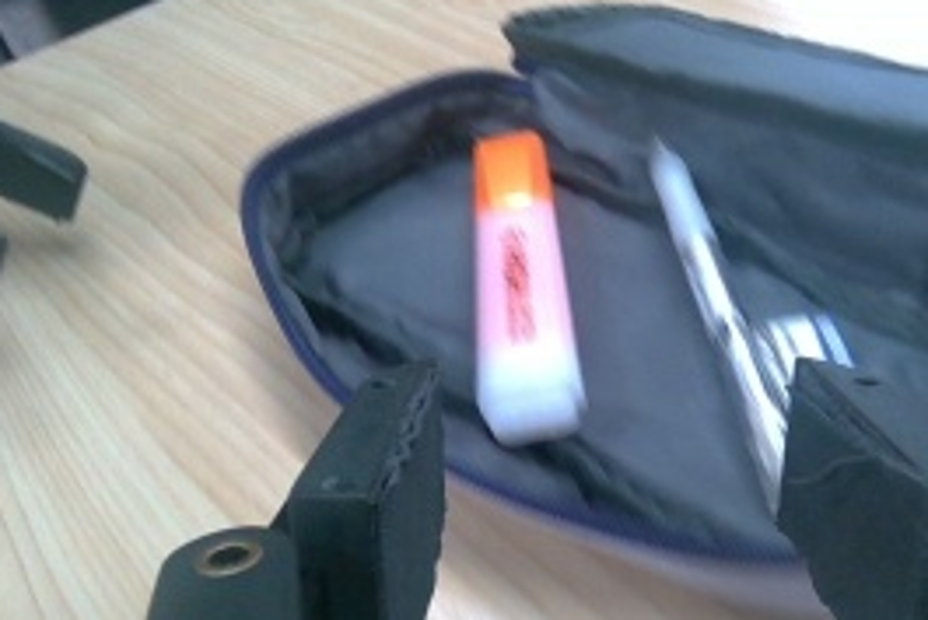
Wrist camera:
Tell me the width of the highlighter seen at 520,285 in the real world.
roughly 2.4 centimeters
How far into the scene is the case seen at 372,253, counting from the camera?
Approximately 24.5 centimeters.
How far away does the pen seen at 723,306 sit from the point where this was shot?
It's 20.2 centimeters away.
